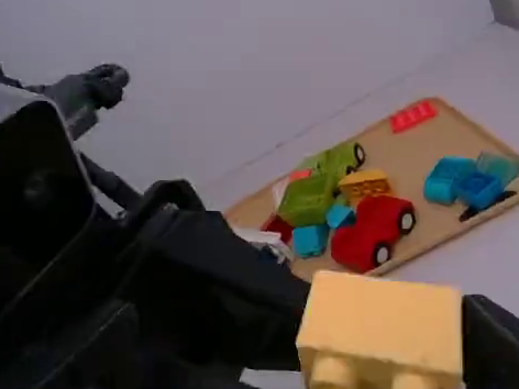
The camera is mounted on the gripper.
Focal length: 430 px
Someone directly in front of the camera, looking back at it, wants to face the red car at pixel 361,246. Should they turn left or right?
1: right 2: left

2

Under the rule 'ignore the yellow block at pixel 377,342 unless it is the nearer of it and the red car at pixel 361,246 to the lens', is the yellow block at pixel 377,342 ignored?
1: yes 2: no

2

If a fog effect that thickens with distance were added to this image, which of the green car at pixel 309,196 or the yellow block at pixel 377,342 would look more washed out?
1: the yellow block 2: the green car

2

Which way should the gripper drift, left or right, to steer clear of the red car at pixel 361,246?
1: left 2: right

1

